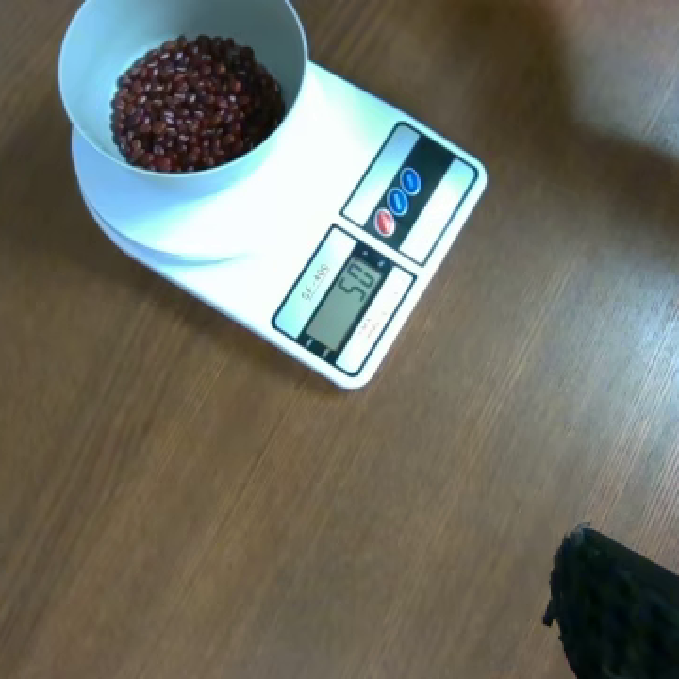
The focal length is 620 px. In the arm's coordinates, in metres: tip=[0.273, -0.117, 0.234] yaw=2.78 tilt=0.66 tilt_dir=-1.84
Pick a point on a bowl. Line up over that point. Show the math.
Bowl: pixel (119, 29)
Where the gripper would land: (305, 493)
Gap right in the image ~ -0.097 m
Gap up in the image ~ 0.238 m
Image right, in the arm's axes = (cos(yaw), sin(yaw)) = (cos(2.78), sin(2.78)) = (-0.935, 0.354)
Image up, in the arm's axes = (-sin(yaw), cos(yaw)) = (-0.354, -0.935)
Move = gap right * image right + gap up * image up = -0.097 * (-0.935, 0.354) + 0.238 * (-0.354, -0.935) = (0.006, -0.257) m
Goal = tip + move = (0.273, -0.117) + (0.006, -0.257) = (0.279, -0.374) m
Length of the move = sqrt(0.006**2 + (-0.257)**2) = 0.257 m
Lined up before moving (within 0.02 m)? 0.257 >= 0.02, so no
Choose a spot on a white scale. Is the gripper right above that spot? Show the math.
White scale: pixel (308, 251)
Where the gripper would land: (305, 493)
Gap right in the image ~ 0.002 m
Gap up in the image ~ 0.130 m
Image right, in the arm's axes = (cos(yaw), sin(yaw)) = (cos(2.78), sin(2.78)) = (-0.935, 0.354)
Image up, in the arm's axes = (-sin(yaw), cos(yaw)) = (-0.354, -0.935)
Move = gap right * image right + gap up * image up = 0.002 * (-0.935, 0.354) + 0.130 * (-0.354, -0.935) = (-0.048, -0.121) m
Goal = tip + move = (0.273, -0.117) + (-0.048, -0.121) = (0.225, -0.238) m
Length of the move = sqrt((-0.048)**2 + (-0.121)**2) = 0.130 m
Lined up (within 0.02 m)? 0.130 >= 0.02, so no
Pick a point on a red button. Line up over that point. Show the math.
Red button: pixel (383, 219)
Where the gripper would land: (305, 493)
Gap right in the image ~ 0.043 m
Gap up in the image ~ 0.151 m
Image right, in the arm's axes = (cos(yaw), sin(yaw)) = (cos(2.78), sin(2.78)) = (-0.935, 0.354)
Image up, in the arm's axes = (-sin(yaw), cos(yaw)) = (-0.354, -0.935)
Move = gap right * image right + gap up * image up = 0.043 * (-0.935, 0.354) + 0.151 * (-0.354, -0.935) = (-0.094, -0.126) m
Goal = tip + move = (0.273, -0.117) + (-0.094, -0.126) = (0.179, -0.243) m
Length of the move = sqrt((-0.094)**2 + (-0.126)**2) = 0.157 m
Lined up before moving (within 0.02 m)? 0.157 >= 0.02, so no
